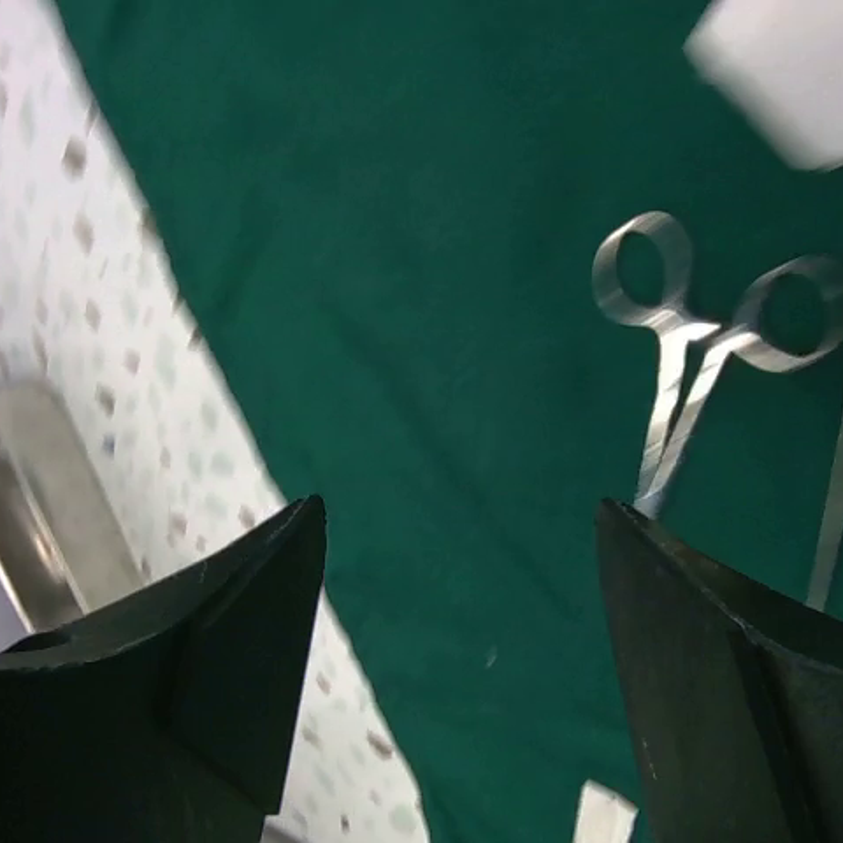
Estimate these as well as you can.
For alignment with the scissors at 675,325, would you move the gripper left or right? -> right
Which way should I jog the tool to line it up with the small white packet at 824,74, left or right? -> right
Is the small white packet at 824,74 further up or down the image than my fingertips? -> up
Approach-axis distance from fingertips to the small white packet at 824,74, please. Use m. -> approx. 0.073 m
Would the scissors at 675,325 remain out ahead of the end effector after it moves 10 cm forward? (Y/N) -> N
